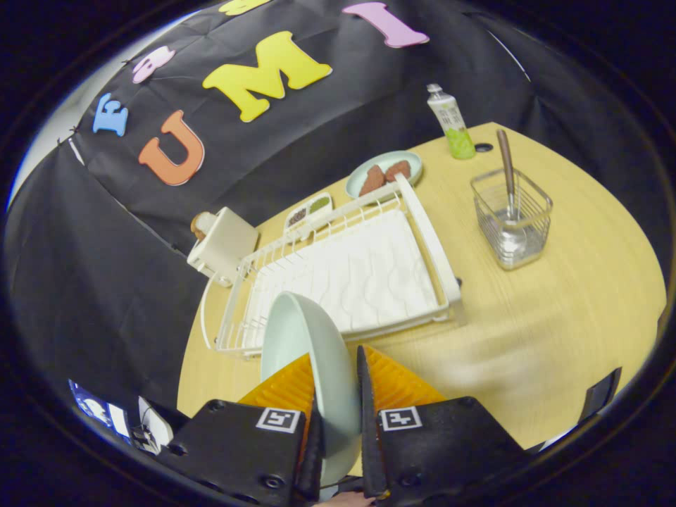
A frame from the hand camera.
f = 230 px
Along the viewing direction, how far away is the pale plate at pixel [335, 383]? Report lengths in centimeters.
It's 9.0 cm away.
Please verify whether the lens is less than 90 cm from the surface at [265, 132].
yes
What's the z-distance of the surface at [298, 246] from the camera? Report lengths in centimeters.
About 51.9 cm.
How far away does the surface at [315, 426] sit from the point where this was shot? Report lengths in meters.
About 0.063 m from the camera.
